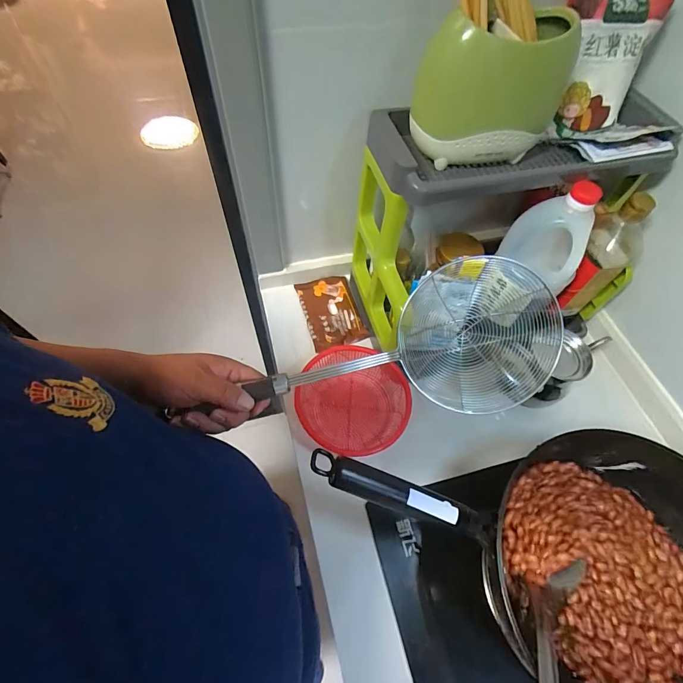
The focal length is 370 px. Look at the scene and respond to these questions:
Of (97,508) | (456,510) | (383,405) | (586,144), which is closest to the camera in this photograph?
(97,508)

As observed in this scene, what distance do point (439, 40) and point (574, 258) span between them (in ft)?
1.087

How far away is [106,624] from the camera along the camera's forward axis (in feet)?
0.986

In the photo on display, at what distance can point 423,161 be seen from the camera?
0.482m

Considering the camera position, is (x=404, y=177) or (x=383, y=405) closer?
(x=404, y=177)

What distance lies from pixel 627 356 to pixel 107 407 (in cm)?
81.5

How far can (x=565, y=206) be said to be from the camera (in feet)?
1.634

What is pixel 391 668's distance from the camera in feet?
1.543

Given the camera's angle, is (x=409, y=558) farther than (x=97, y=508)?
Yes

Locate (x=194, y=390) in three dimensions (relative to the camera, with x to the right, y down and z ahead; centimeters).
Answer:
(-13.7, 4.6, 34.9)

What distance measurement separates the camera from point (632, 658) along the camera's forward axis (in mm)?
407

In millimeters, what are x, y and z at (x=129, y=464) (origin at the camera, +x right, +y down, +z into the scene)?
(-196, 114, 346)

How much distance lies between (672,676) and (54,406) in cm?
63.8

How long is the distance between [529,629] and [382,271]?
470mm

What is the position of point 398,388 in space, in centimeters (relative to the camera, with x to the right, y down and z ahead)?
(9.3, 7.6, 60.7)

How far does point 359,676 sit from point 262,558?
25.8 cm

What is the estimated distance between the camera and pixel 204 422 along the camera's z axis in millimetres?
365

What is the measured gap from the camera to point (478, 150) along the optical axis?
442 mm

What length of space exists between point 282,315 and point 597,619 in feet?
2.110

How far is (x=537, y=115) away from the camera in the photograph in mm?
479

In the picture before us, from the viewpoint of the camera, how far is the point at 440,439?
2.044 ft

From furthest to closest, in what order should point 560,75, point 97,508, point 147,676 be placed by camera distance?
point 560,75, point 97,508, point 147,676
